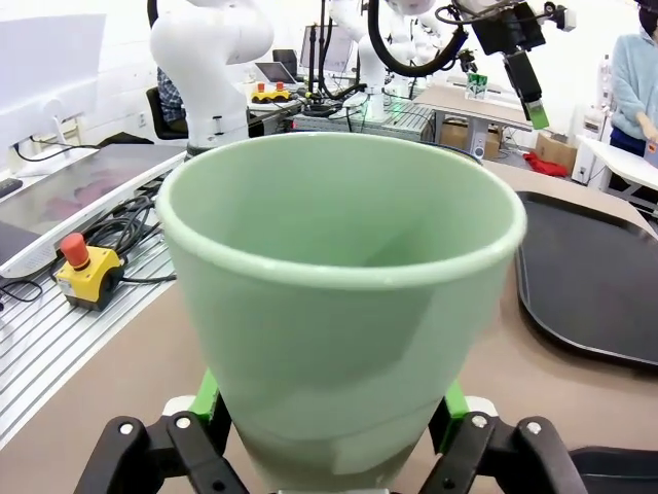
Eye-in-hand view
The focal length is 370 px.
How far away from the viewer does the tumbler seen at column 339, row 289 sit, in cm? 5.1 cm
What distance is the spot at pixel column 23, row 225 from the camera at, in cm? 54.9 cm
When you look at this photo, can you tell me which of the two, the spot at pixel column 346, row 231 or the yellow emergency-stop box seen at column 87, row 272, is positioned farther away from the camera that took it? the yellow emergency-stop box seen at column 87, row 272
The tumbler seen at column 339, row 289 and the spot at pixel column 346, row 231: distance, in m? 0.076 m
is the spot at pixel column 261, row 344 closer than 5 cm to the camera no
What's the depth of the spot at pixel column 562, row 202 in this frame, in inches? 19.4 in
